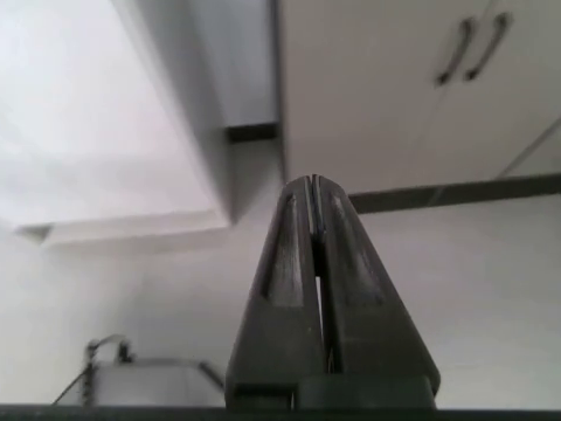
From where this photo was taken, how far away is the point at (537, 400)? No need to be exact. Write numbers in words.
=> one hundred nine centimetres
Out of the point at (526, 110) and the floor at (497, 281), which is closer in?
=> the point at (526, 110)
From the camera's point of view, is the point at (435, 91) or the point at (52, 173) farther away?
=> the point at (52, 173)
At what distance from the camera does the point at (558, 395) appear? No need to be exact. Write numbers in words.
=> one hundred nine centimetres
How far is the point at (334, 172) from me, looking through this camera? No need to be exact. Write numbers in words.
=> one hundred four centimetres
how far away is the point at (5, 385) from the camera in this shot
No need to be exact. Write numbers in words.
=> one hundred seven centimetres
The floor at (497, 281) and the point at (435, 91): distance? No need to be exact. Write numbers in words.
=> seventy-two centimetres
